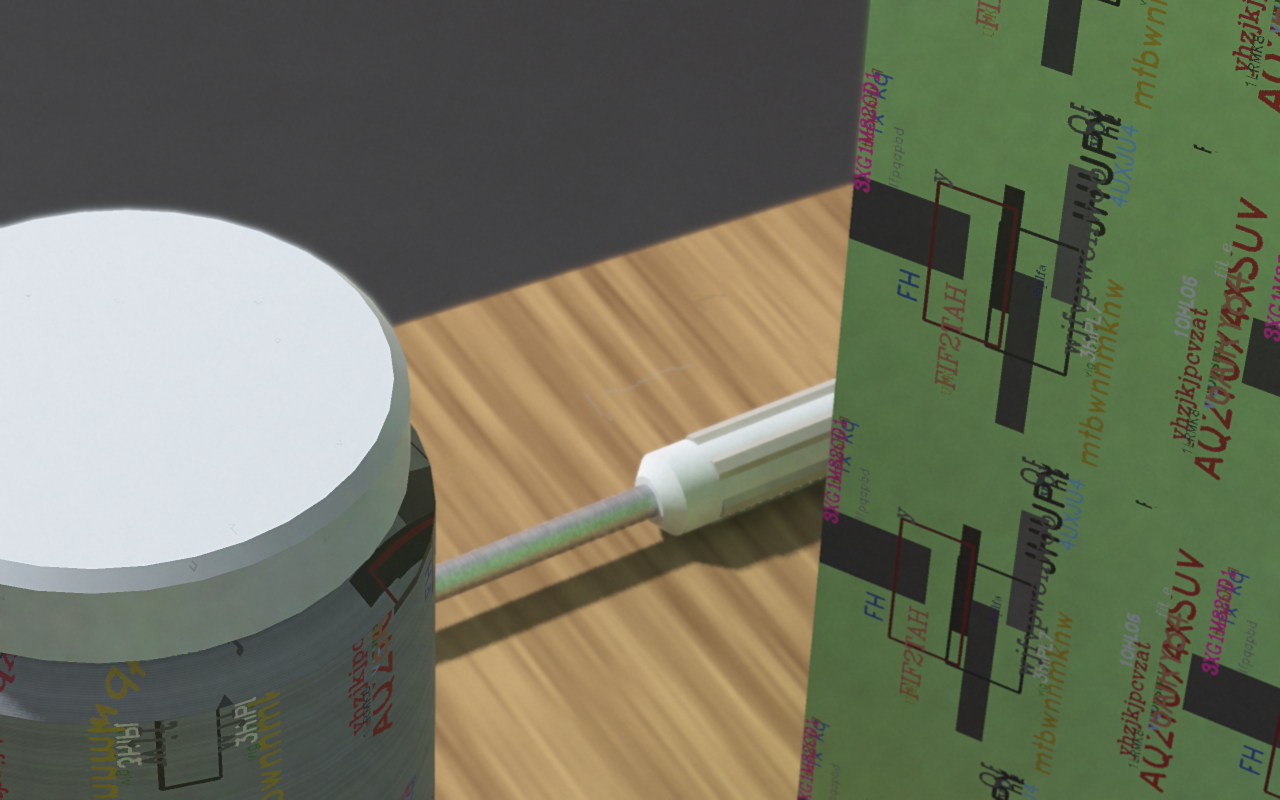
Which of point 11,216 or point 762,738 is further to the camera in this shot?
point 11,216

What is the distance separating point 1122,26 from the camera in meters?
0.44

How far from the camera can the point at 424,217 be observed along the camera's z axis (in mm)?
1869

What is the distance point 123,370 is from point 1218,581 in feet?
0.47

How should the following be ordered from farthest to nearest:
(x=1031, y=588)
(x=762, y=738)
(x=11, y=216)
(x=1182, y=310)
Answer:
(x=11, y=216) → (x=762, y=738) → (x=1031, y=588) → (x=1182, y=310)

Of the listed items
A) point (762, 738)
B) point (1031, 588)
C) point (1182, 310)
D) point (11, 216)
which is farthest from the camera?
point (11, 216)

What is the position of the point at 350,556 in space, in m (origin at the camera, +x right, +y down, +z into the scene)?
(-0.035, 0.019, 0.445)

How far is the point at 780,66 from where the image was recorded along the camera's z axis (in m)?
1.98

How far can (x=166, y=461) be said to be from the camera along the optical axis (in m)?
0.44

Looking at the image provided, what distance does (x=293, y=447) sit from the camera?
1.460ft

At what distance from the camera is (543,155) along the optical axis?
6.280 ft

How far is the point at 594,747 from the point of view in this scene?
593 millimetres

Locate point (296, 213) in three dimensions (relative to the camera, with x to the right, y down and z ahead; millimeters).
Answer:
(-173, -94, 1868)

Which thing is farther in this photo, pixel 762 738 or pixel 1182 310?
pixel 762 738

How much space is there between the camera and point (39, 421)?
0.45 metres

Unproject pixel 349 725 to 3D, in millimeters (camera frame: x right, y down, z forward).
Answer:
(-36, 40, 456)

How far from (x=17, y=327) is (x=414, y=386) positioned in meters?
0.20

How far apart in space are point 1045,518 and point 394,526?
0.09 metres

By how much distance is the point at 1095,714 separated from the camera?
506 millimetres

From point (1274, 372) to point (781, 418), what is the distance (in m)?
0.18

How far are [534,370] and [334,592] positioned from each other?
0.22 metres

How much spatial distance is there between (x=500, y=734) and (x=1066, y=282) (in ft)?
0.54
